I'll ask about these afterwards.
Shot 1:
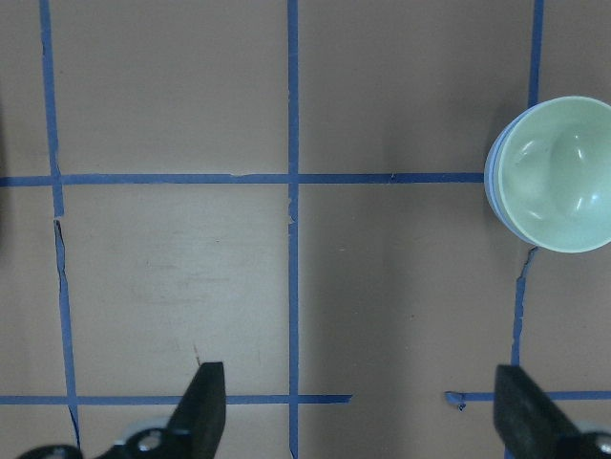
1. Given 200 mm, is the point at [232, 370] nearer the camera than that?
no
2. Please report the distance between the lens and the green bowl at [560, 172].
444 mm or so.
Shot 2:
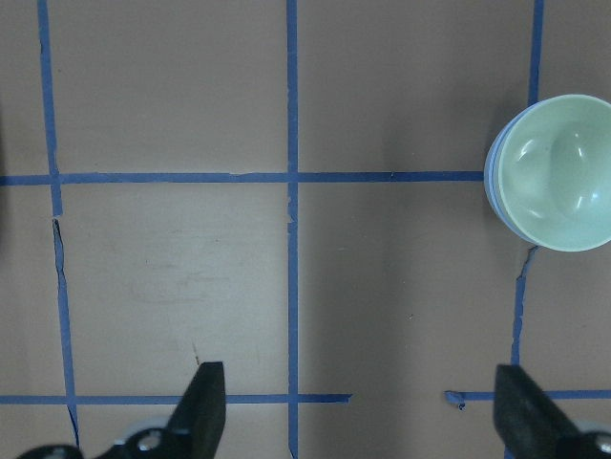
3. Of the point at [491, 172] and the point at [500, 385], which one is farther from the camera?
The point at [491, 172] is farther.
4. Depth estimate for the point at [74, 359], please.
478 mm, roughly.
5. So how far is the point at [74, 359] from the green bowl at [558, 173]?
Just about 538 mm.
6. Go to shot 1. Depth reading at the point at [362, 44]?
432 mm, roughly.
